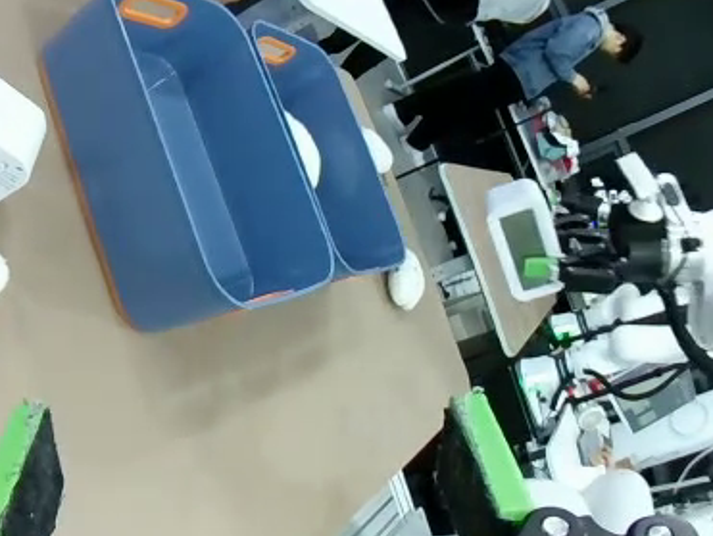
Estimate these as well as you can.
For pixel (x=550, y=342) versus pixel (x=196, y=298), the deeper object is pixel (x=550, y=342).
As the crow flies, pixel (x=275, y=171) to pixel (x=550, y=342) is 197 centimetres.
The depth of pixel (x=66, y=377) is 43 centimetres.
Between pixel (x=573, y=465) and pixel (x=295, y=83), the one lying at greater depth is pixel (x=573, y=465).
Looking at pixel (x=135, y=104) and pixel (x=275, y=171), the one further back is pixel (x=275, y=171).
